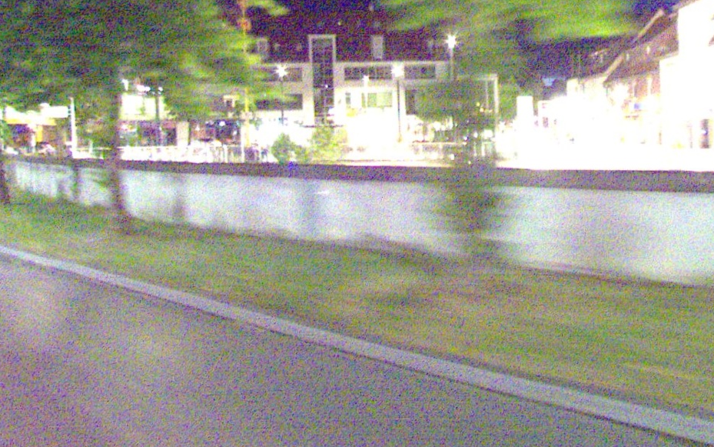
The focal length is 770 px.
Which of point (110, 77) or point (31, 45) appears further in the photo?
point (31, 45)

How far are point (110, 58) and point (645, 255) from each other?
7.65m

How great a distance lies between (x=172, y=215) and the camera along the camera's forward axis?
1359 centimetres

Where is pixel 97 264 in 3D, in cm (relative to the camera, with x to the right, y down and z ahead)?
(-324, 47, 1005)

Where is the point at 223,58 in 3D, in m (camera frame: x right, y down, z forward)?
(-2.06, -2.48, 11.92)

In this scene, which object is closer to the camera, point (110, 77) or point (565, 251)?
point (565, 251)

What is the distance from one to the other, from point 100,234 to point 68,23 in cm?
383

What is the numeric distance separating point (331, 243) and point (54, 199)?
12.0 meters

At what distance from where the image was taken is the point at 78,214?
17161 mm

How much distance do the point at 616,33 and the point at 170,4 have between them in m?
7.55

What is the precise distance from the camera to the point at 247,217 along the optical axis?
38.2 ft

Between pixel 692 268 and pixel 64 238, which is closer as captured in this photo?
pixel 692 268

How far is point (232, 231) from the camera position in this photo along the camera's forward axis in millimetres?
12001

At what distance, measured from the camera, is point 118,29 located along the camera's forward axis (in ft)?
37.3

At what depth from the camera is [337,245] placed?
10.0m

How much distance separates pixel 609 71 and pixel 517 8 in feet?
198

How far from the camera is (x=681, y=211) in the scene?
6491 mm

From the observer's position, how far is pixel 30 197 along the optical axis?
22024 mm

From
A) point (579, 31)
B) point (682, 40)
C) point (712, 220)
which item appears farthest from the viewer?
point (682, 40)

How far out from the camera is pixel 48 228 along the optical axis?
14402mm

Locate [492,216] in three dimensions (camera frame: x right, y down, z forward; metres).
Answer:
(1.10, -0.05, 6.19)

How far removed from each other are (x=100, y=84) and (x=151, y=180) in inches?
137

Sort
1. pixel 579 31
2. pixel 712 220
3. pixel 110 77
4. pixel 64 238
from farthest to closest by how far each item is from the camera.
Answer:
pixel 64 238, pixel 110 77, pixel 579 31, pixel 712 220
